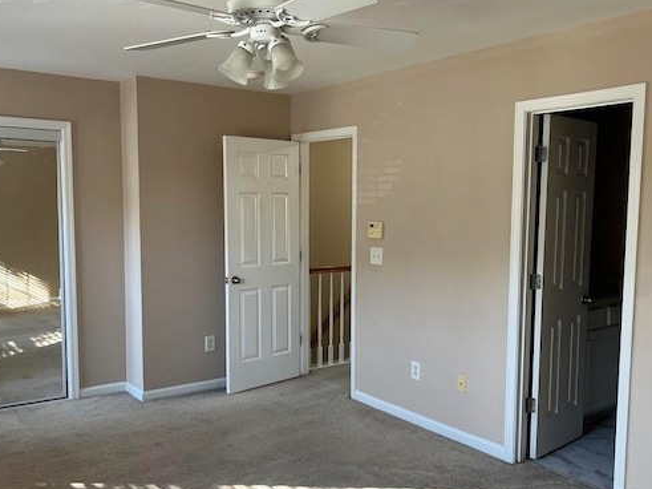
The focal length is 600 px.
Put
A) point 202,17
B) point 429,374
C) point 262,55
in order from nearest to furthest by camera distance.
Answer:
point 262,55 < point 202,17 < point 429,374

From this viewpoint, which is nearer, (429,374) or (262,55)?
(262,55)

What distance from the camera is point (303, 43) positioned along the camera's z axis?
3469 mm

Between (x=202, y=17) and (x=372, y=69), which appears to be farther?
(x=372, y=69)

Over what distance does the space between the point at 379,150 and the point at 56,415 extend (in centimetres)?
296

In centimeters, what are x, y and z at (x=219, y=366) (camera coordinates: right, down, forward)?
(-87, 100, 494)

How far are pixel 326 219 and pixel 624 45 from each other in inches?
168

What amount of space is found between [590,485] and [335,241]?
4202 mm

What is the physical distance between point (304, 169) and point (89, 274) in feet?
6.34

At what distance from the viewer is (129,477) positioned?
328 cm

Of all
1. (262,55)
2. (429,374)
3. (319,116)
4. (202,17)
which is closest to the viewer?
(262,55)

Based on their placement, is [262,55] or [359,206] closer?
[262,55]

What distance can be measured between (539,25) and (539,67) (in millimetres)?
252

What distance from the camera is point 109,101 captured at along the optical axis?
461 centimetres

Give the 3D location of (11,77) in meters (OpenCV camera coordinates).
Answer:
(-2.18, -1.15, 4.20)

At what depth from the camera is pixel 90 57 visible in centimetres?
386

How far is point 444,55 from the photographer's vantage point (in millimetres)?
3789

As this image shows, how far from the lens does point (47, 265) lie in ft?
14.7

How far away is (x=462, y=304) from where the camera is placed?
3.79 m

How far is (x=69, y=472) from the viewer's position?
3324mm

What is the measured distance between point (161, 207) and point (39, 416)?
5.62 ft

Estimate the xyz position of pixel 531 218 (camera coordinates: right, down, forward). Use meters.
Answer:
(1.18, -0.15, 3.48)

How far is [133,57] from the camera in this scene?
384cm
